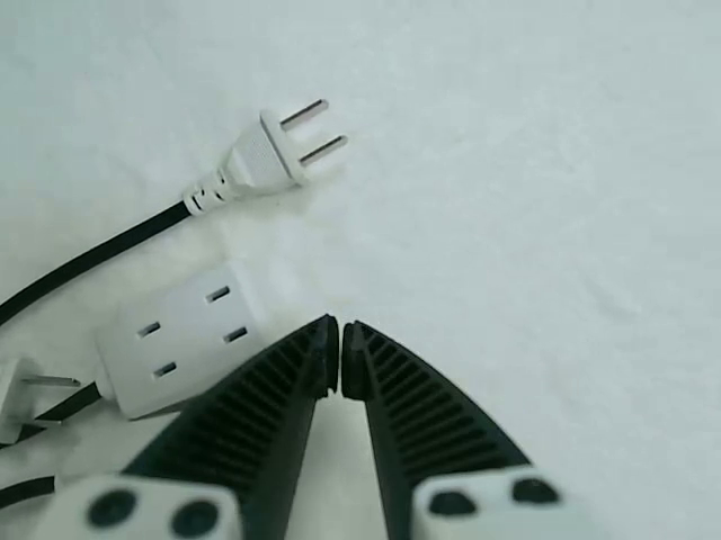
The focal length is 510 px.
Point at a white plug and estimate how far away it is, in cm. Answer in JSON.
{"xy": [264, 163], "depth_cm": 15.4}
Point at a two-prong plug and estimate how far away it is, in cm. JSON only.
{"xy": [18, 374], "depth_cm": 15.3}
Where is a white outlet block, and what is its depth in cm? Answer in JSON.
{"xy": [171, 343], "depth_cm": 14.0}
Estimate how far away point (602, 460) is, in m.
0.15
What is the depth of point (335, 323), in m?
0.14
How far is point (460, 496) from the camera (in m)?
0.08
